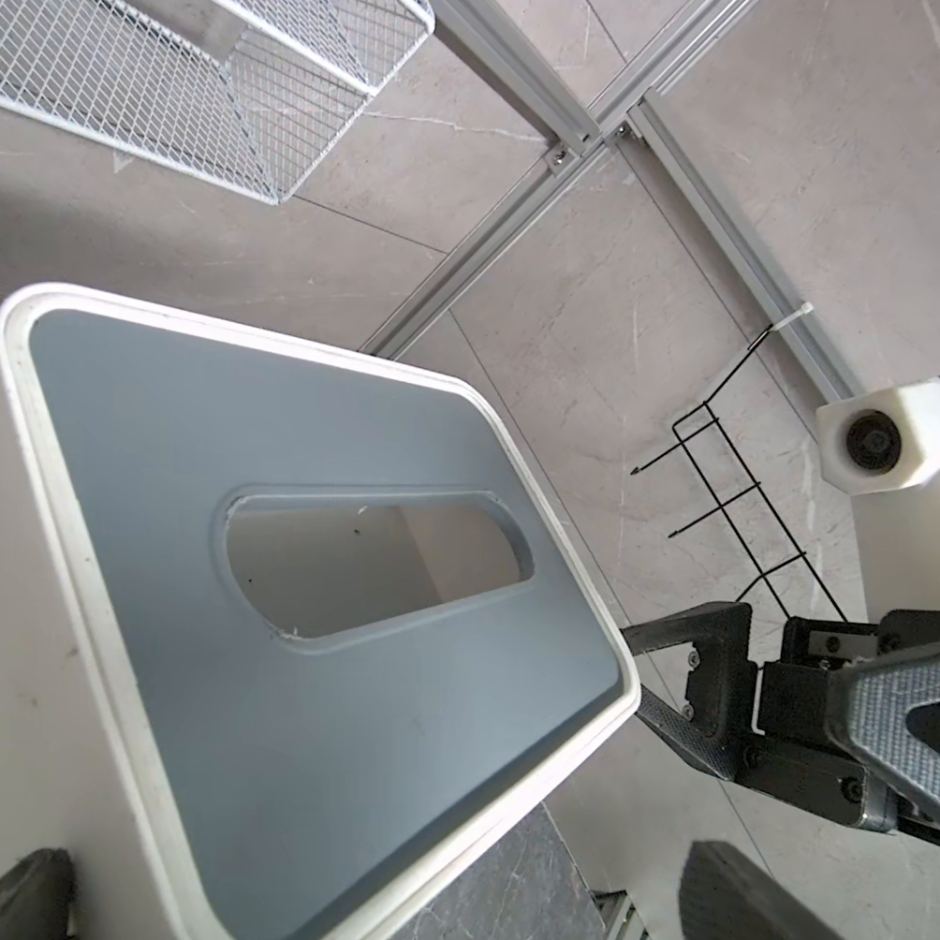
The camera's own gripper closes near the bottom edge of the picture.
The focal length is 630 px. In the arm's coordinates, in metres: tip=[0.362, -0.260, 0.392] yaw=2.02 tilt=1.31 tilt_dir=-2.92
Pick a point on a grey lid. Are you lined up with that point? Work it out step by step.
Grey lid: at (336, 746)
Where the gripper would land if lowered vertically: (358, 899)
Error right in the image: about -0.006 m
Error up in the image: about 0.022 m
Image right, in the arm's axes = (cos(yaw), sin(yaw)) = (cos(2.02), sin(2.02)) = (-0.434, 0.901)
Image up, in the arm's axes = (-sin(yaw), cos(yaw)) = (-0.901, -0.434)
Move = error right * image right + error up * image up = -0.006 * (-0.434, 0.901) + 0.022 * (-0.901, -0.434) = (-0.017, -0.015) m
New position = tip + move = (0.362, -0.260) + (-0.017, -0.015) = (0.345, -0.275) m
Distance to move = sqrt((-0.017)^2 + (-0.015)^2) = 0.023 m
Lined up (within 0.02 m)? 0.023 >= 0.02, so no
